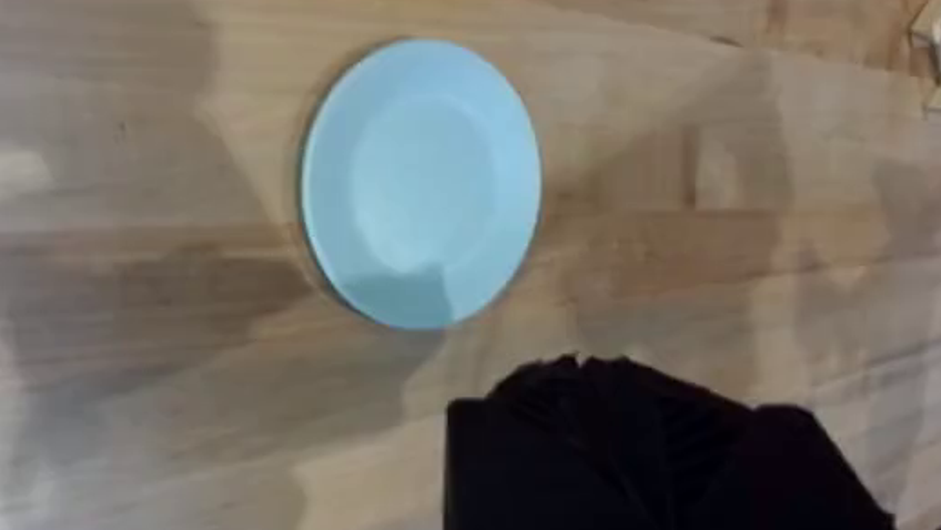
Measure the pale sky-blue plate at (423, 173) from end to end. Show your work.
Physical span ≈ 11.4 cm
Edges: (420, 40), (420, 328)
Apparent span = 328 − 40 = 288 px
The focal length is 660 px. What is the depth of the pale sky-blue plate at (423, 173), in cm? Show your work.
Distance from the camera = focal length × physical span ÷ apparent span = 660 × 11.4 ÷ 288 = 26.1 cm
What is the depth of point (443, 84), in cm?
26.5
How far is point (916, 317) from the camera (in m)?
0.576
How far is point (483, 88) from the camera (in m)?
0.274
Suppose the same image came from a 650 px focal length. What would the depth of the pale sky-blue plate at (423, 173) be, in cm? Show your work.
Distance from the camera = focal length × physical span ÷ apparent span = 650 × 11.4 ÷ 288 = 25.7 cm
